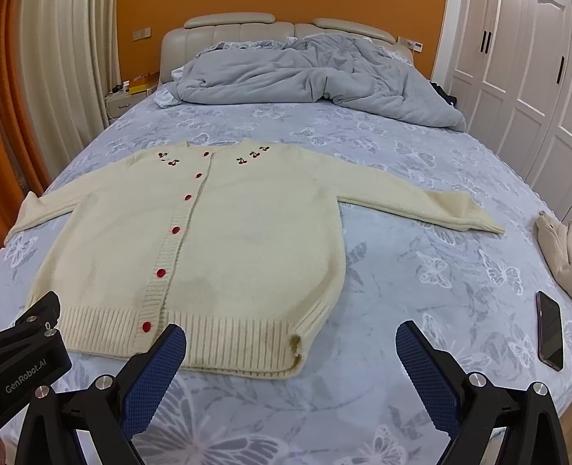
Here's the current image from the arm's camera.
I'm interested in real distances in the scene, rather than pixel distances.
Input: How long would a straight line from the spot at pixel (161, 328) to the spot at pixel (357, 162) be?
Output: 53.5 centimeters.
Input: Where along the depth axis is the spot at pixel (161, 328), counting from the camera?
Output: 24.9 centimeters.
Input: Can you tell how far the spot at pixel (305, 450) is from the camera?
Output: 17.7 centimeters.
